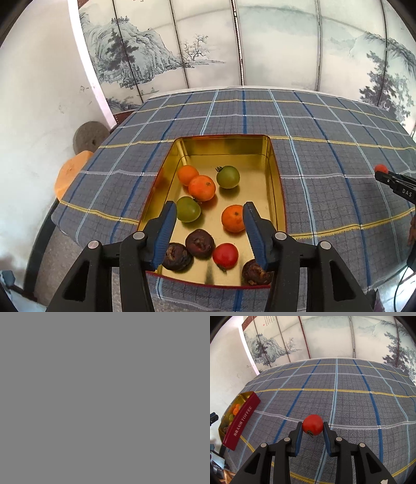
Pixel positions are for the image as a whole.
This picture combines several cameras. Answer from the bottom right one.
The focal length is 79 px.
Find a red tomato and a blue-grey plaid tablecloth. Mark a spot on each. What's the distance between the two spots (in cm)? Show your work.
Red tomato: at (313, 424), depth ≈ 10.2 cm
Blue-grey plaid tablecloth: at (351, 400), depth ≈ 17.8 cm
Gap in the image plane ≈ 10.2 cm
Depth gap = 17.8 - 10.2 = 7.6 cm
Total distance = √(gap in the image plane² + depth gap²) = √(10.2² + 7.6²) = 12.7 cm
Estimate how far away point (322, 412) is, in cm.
17.2
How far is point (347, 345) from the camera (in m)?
0.577
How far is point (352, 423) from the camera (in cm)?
13.8
